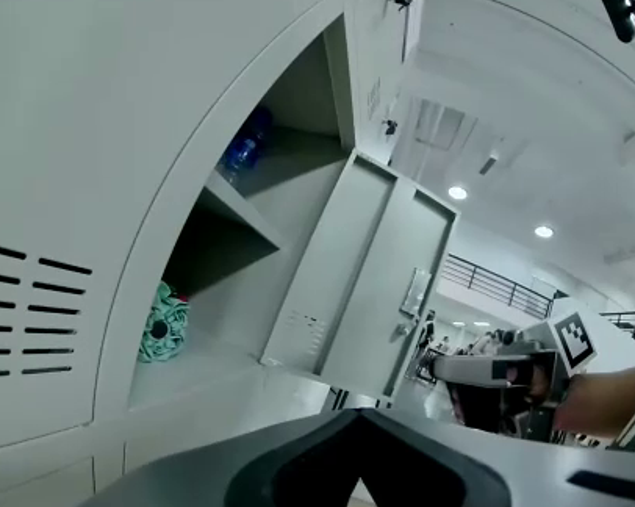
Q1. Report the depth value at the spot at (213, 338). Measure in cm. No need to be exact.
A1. 39 cm

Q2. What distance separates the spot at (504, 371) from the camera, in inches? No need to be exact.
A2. 7 in

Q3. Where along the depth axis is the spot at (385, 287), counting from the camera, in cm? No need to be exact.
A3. 42 cm

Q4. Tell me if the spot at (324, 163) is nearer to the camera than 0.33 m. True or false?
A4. false

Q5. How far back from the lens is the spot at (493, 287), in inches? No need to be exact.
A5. 212 in

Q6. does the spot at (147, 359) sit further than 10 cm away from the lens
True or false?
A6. true

